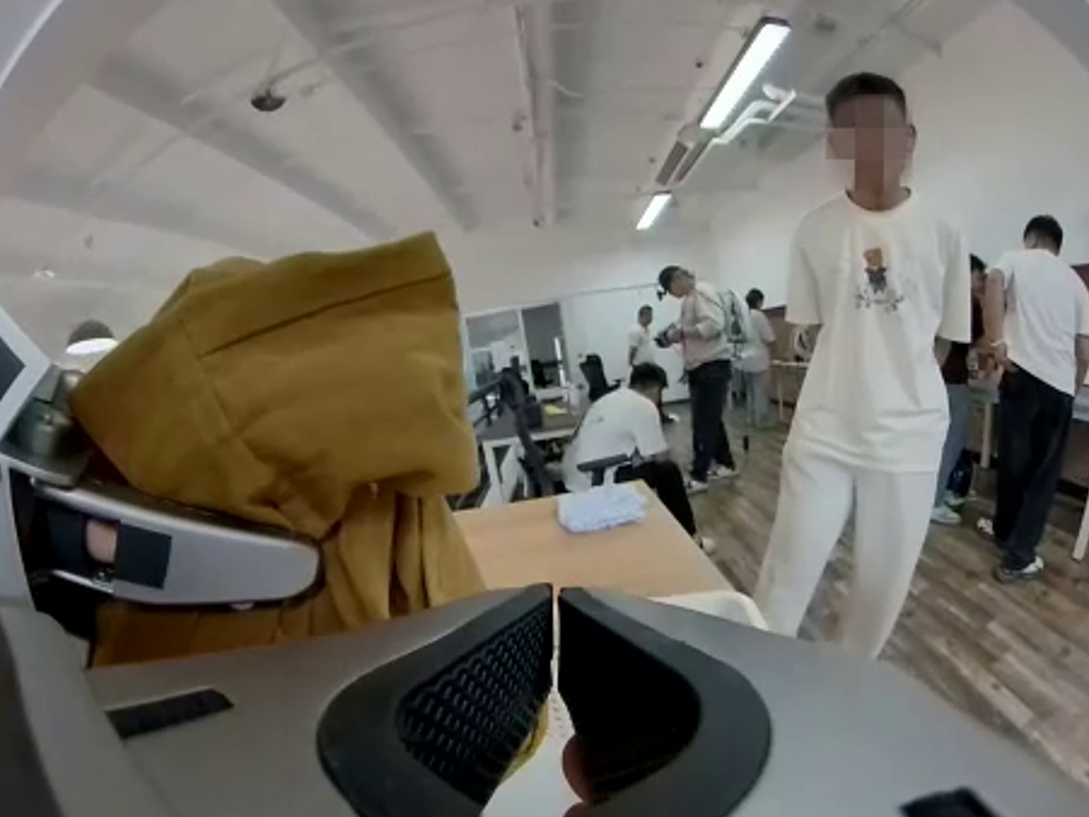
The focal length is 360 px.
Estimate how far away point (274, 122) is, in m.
2.08
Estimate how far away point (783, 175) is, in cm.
337.5
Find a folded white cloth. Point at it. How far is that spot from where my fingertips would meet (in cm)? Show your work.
Where the fingertips would meet: pixel (534, 578), depth ≈ 10.7 cm
Folded white cloth: pixel (600, 503), depth ≈ 92.4 cm
Ahead = object depth − fingertip depth = 92.4 − 10.7 = 81.7 cm
Right of the fingertips ≈ 11.9 cm
Down from the fingertips ≈ 19.7 cm
Distance = √(ahead² + right² + down²) = √(81.7² + 11.9² + 19.7²) = 84.9 cm
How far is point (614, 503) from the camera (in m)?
0.91
